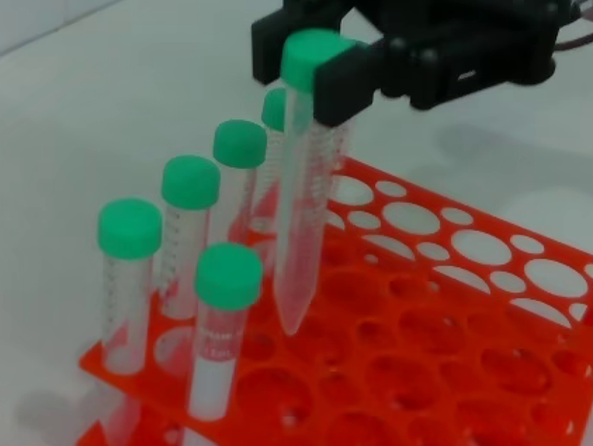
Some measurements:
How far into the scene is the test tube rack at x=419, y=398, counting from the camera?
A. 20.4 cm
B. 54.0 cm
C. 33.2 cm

C

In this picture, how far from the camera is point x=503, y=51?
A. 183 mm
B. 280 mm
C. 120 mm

B

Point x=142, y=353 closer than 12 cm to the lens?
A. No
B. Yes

A

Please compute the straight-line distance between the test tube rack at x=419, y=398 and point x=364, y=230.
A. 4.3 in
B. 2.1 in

A

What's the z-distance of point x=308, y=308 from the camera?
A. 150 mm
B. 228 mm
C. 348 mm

C

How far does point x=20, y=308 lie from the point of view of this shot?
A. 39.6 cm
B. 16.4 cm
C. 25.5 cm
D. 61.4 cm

A

